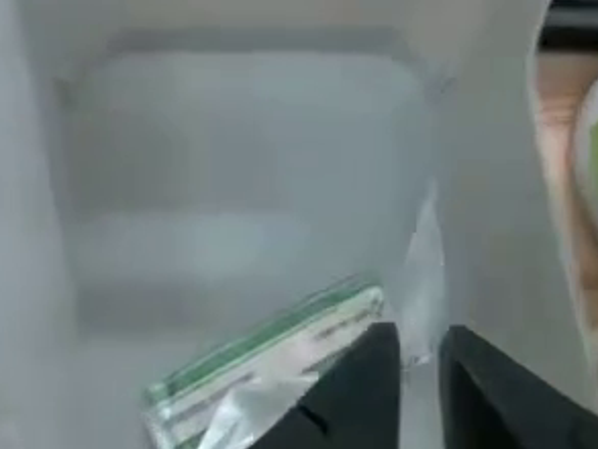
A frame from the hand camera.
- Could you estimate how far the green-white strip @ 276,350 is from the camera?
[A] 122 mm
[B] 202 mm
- B
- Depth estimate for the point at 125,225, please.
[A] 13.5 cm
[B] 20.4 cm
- B
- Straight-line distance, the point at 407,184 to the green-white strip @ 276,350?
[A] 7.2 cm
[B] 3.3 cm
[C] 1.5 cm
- A
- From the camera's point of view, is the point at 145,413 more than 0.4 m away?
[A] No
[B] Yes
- A
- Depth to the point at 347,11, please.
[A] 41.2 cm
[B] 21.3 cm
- B
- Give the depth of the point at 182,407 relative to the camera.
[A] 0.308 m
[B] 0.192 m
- B
